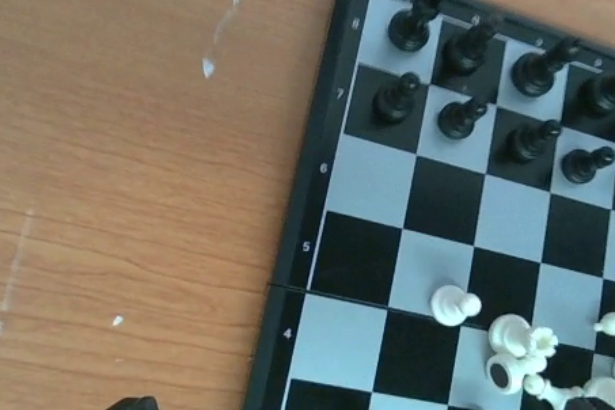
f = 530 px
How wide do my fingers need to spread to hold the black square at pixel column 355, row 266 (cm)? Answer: around 3.0 cm
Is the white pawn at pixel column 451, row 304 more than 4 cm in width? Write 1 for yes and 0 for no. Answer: 0
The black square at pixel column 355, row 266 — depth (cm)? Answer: around 20.6 cm
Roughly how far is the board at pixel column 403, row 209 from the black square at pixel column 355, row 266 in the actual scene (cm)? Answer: around 3.1 cm
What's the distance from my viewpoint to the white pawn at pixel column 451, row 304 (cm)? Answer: around 20.4 cm
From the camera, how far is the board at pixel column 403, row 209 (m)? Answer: around 0.214 m
